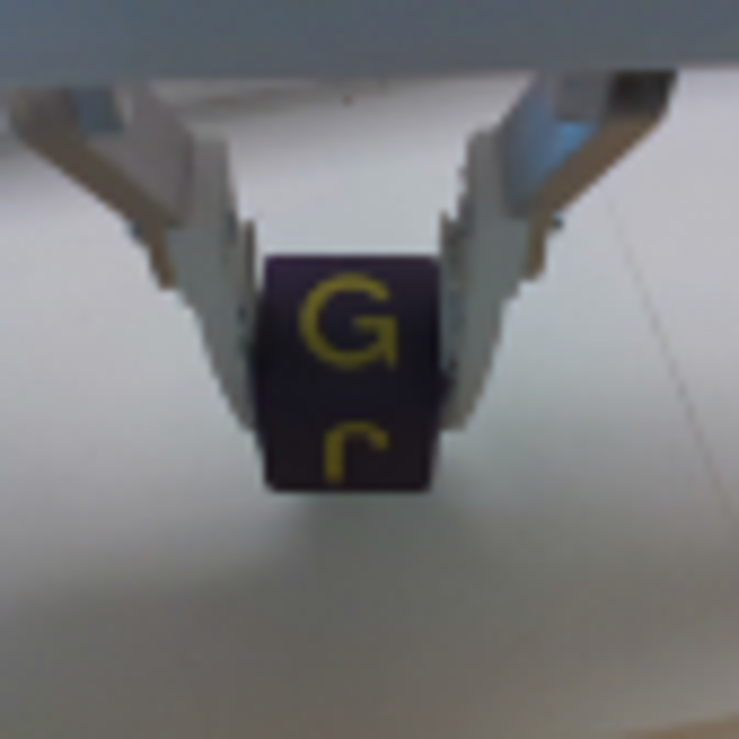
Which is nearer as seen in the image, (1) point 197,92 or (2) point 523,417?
(2) point 523,417

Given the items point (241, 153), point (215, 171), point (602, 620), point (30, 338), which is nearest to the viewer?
point (215, 171)

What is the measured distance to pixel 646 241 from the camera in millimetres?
257

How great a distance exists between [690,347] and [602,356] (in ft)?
0.074

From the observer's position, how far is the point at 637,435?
22.7cm

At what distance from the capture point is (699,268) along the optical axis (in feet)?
0.826

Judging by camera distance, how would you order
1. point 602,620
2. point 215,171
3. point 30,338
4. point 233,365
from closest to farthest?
point 215,171 → point 233,365 → point 602,620 → point 30,338

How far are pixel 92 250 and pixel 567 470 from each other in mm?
145

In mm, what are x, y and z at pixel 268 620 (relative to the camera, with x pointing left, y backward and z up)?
(25, -209, -56)

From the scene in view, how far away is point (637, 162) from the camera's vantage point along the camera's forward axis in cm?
27.1

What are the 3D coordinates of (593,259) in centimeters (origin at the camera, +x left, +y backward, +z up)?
(-5.9, -25.5, 3.1)

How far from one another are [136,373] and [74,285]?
35 millimetres

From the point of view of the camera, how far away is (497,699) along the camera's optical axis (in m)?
0.198

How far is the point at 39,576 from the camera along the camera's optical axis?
0.710ft

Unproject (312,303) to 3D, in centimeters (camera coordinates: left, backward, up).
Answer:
(1.4, -19.8, 1.4)

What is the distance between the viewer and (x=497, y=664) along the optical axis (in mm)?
202

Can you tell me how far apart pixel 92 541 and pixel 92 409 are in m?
0.036

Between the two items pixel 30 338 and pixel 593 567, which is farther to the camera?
pixel 30 338

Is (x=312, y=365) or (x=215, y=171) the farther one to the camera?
(x=312, y=365)

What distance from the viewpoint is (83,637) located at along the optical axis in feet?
0.685

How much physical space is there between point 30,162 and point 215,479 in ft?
0.404

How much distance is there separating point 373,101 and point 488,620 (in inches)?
6.50

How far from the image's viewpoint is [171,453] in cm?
23.1
